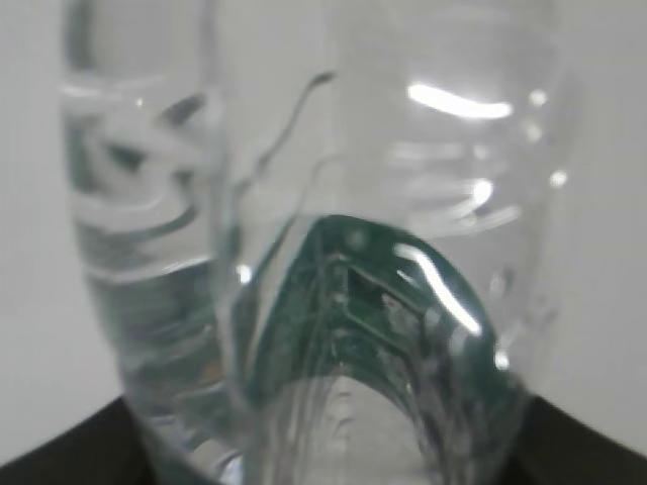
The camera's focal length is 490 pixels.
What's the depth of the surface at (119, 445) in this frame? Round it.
roughly 7 cm
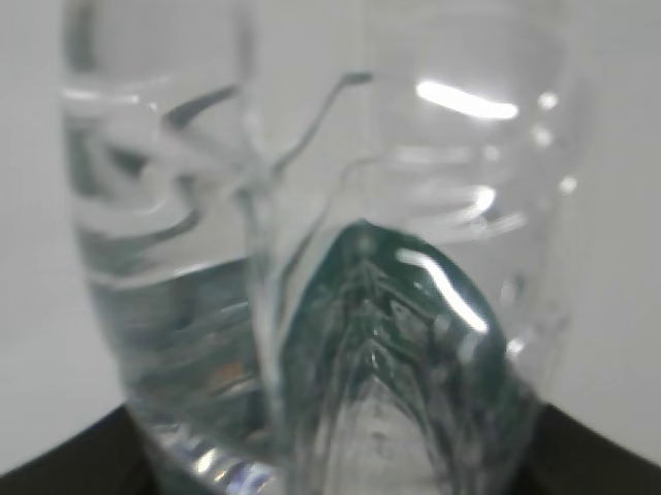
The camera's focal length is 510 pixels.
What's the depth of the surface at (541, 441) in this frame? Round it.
roughly 7 cm
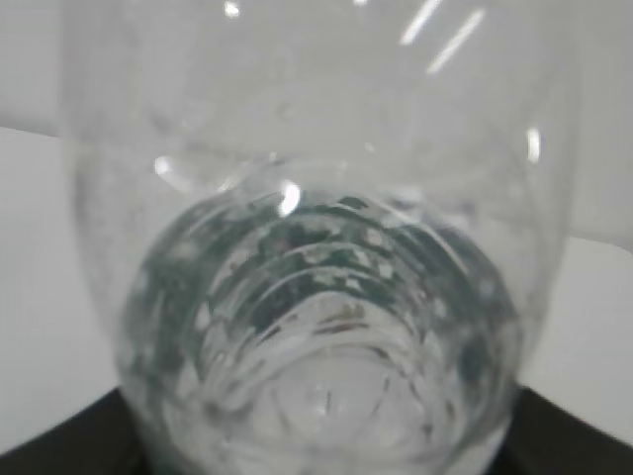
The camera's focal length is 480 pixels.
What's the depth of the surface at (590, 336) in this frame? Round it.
roughly 39 cm
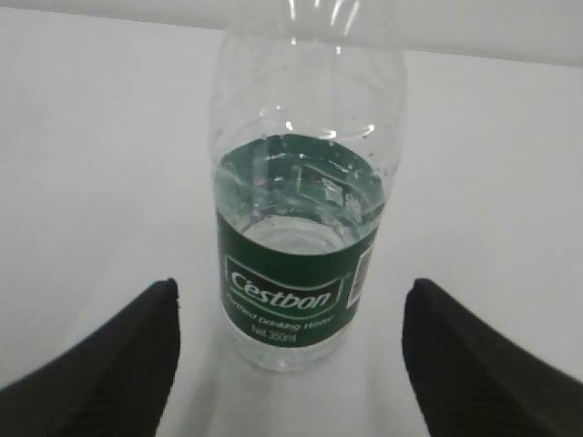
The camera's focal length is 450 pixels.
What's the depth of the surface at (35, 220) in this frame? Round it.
roughly 24 cm
